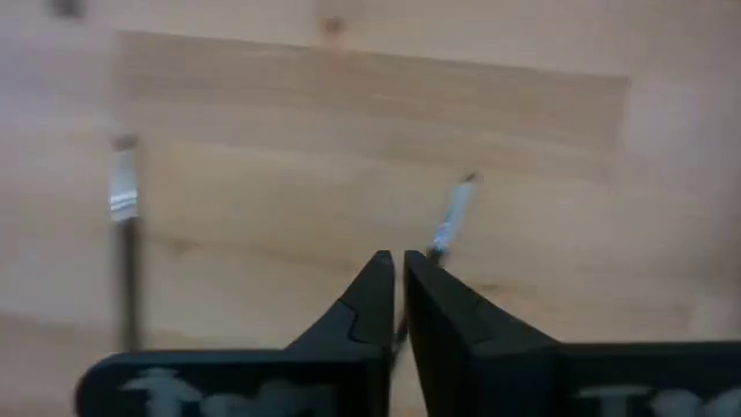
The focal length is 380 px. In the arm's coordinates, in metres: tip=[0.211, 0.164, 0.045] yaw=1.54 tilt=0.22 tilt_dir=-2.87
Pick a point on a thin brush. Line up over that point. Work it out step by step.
Thin brush: pixel (450, 220)
Going straight down, the gripper lands at: (401, 229)
Offset right in the picture ≈ 0.022 m
Offset up in the picture ≈ 0.004 m
Picture right, in the arm's axes = (cos(yaw), sin(yaw)) = (cos(1.54), sin(1.54)) = (0.031, 1.000)
Picture up, in the arm's axes = (-sin(yaw), cos(yaw)) = (-1.000, 0.031)
Move = offset right * picture right + offset up * picture up = 0.022 * (0.031, 1.000) + 0.004 * (-1.000, 0.031) = (-0.003, 0.022) m
Goal = tip + move = (0.211, 0.164) + (-0.003, 0.022) = (0.208, 0.186) m
Length of the move = sqrt((-0.003)^2 + 0.022^2) = 0.022 m
Lined up before the move (within 0.02 m)? 0.022 >= 0.02, so no
